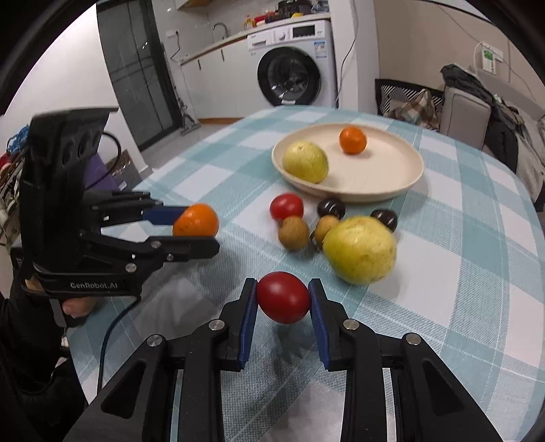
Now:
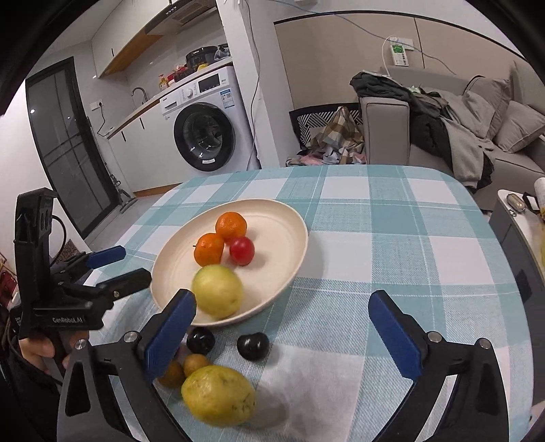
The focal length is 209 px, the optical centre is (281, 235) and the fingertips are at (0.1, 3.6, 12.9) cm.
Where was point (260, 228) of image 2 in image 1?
[375, 150]
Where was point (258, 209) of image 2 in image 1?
[373, 136]
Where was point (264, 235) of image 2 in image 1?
[379, 155]
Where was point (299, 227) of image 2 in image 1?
[413, 155]
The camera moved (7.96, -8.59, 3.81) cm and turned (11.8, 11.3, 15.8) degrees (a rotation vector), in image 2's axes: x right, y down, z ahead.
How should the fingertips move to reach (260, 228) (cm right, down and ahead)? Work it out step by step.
In image 1: (375, 150)
Lens distortion: too large to triangulate
Estimated depth ~ 28.0 cm
Right of the camera = (x - centre x) * depth / focal length = (260 - 281) * 28.0 / 209 = -2.8 cm
Down from the camera = (y - centre y) * depth / focal length = (228 - 235) * 28.0 / 209 = -0.9 cm
From the fingertips = (right, down, depth) - fingertips = (-2.8, -0.9, 28.0) - (0.1, 3.6, 12.9) = (-2.9, -4.5, 15.1) cm
Between the fingers? no
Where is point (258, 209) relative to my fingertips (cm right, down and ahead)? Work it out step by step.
In image 1: (373, 136)
Lens distortion: too large to triangulate
Estimated depth ~ 30.2 cm
Right of the camera = (x - centre x) * depth / focal length = (258 - 281) * 30.2 / 209 = -3.3 cm
Down from the camera = (y - centre y) * depth / focal length = (209 - 235) * 30.2 / 209 = -3.8 cm
From the fingertips = (right, down, depth) - fingertips = (-3.3, -3.8, 30.2) - (0.1, 3.6, 12.9) = (-3.4, -7.4, 17.3) cm
Between the fingers? no
